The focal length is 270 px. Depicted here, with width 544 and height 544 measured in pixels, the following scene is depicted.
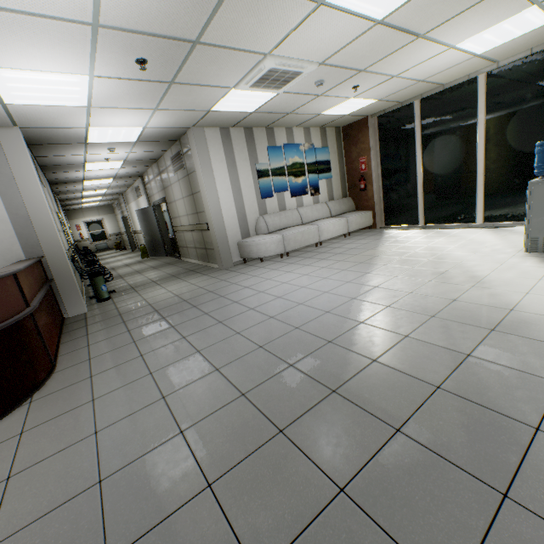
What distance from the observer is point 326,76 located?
4.66 metres

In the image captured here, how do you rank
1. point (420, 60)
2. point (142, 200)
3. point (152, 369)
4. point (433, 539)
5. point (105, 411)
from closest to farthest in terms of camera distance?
point (433, 539) → point (105, 411) → point (152, 369) → point (420, 60) → point (142, 200)

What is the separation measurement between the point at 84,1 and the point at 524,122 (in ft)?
24.5

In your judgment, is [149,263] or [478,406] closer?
[478,406]

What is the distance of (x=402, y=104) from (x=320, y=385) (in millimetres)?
7819

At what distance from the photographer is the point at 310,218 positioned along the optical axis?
8.00 m

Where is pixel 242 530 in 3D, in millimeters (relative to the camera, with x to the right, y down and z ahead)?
(-135, 1192, 1253)

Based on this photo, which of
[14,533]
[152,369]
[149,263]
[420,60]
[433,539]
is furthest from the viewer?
[149,263]

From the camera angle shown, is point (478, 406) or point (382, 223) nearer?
point (478, 406)

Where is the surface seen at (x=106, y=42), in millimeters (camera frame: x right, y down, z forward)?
(-1711, -2379, 2814)

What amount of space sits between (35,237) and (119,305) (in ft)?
5.89

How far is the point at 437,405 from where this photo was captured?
5.68 ft

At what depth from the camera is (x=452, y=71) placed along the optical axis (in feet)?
18.1

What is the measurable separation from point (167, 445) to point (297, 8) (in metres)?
4.14

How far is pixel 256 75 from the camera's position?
13.2 feet

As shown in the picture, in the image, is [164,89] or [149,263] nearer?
[164,89]

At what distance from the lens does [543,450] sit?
1362 millimetres

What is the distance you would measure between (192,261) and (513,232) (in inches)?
317

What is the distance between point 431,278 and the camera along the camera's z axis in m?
3.83

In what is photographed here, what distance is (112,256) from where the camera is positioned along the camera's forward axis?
51.3 ft

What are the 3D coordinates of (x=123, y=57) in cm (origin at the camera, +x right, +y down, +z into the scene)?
(-170, -246, 312)

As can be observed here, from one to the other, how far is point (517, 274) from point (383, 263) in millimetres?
1822

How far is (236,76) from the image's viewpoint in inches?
159
